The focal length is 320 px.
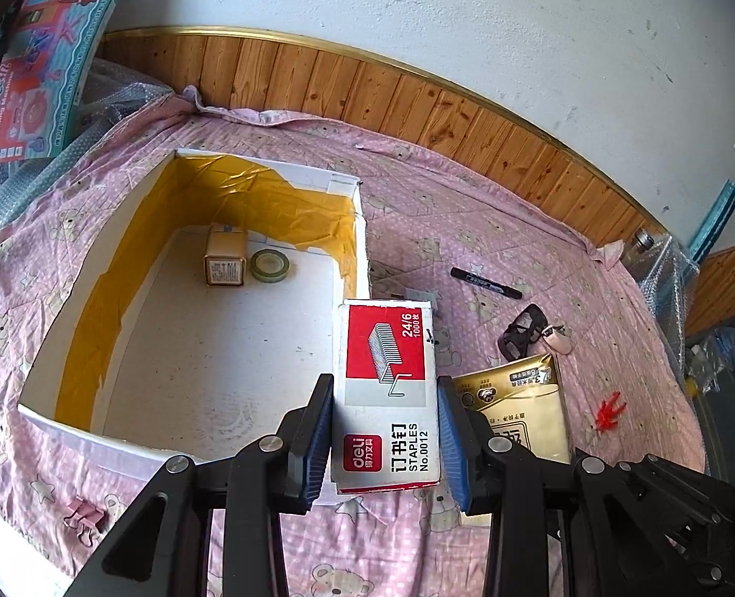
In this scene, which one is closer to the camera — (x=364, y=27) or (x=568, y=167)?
(x=364, y=27)

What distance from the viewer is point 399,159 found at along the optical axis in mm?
671

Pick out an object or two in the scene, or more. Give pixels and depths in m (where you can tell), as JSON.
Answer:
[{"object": "small tan carton", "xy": [225, 262], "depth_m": 0.308}, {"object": "white box", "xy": [63, 323]}, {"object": "pink binder clip", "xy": [88, 513]}]

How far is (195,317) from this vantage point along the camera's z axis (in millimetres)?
298

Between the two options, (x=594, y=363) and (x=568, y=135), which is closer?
(x=594, y=363)

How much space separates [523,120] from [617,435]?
67.1 centimetres

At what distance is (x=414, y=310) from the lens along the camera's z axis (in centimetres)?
12.6

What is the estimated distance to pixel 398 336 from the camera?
119mm

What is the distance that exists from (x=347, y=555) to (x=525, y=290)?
0.493 m

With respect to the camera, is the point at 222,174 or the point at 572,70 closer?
the point at 222,174

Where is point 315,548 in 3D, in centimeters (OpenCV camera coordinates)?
(-4.5, 19.7, 19.3)

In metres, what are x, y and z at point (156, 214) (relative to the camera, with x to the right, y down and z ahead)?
(-0.231, -0.091, 0.283)

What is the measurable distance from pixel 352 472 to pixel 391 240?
0.412m

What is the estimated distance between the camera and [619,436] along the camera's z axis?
0.355 meters

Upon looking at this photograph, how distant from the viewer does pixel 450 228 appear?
1.891ft

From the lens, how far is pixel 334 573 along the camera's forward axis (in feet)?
0.597

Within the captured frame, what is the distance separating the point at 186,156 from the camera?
0.288m

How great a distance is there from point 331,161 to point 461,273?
33.2 cm
